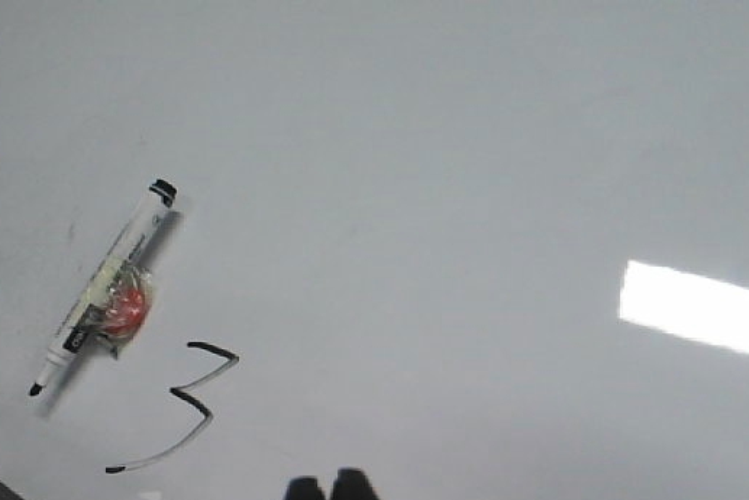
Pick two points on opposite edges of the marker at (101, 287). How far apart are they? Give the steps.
Real span ~ 14.1 cm
Opposite edges: (34, 394), (169, 183)
Span in the image = sqrt((169 - 34)**2 + (394 - 183)**2) = 250 px
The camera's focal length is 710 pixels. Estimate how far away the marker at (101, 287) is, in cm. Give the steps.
Distance from the camera = focal length * real span / span in the image = 710 * 14.1 / 250 = 40.0 cm
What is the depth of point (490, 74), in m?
0.37
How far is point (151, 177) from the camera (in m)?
0.44
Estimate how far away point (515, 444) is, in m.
0.30
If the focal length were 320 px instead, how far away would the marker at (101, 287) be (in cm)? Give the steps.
Distance from the camera = focal length * real span / span in the image = 320 * 14.1 / 250 = 18.0 cm
